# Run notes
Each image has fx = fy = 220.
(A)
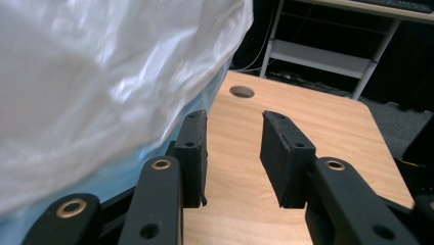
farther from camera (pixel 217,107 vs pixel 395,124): Pixel 395,124.
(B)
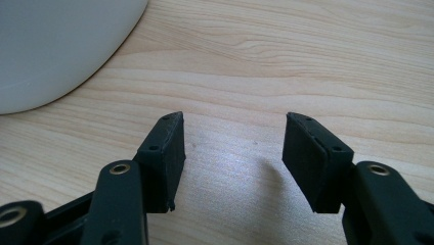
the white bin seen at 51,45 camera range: 11.2cm.
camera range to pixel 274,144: 12.6cm.
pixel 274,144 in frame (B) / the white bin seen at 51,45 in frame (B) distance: 12.8cm.
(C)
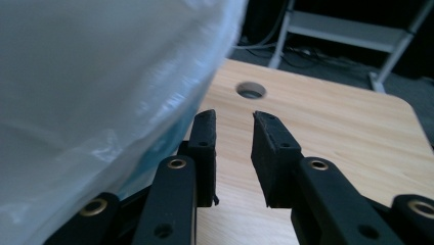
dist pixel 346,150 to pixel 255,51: 170.3cm.
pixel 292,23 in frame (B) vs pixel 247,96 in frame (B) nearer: Pixel 247,96 in frame (B).
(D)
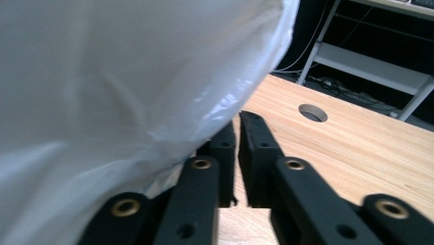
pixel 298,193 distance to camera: 5.9cm.
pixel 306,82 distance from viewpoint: 186.1cm.
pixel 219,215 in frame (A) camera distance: 22.8cm.
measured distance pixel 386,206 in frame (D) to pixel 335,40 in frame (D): 184.2cm.
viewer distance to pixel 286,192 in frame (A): 8.0cm.
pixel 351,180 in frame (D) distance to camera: 27.1cm.
